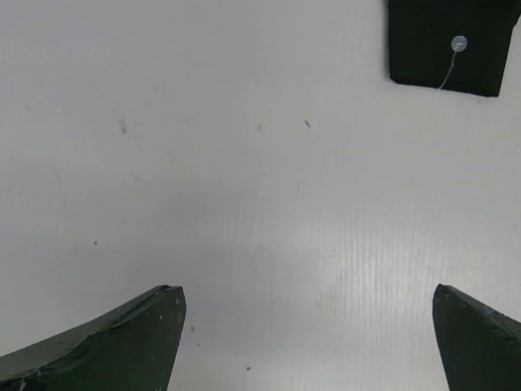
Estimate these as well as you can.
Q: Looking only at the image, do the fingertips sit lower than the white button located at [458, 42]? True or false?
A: True.
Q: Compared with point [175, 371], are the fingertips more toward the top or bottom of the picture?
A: Top.
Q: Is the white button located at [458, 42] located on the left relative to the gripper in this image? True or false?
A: False.
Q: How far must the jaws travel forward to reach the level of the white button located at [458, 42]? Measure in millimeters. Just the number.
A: 237
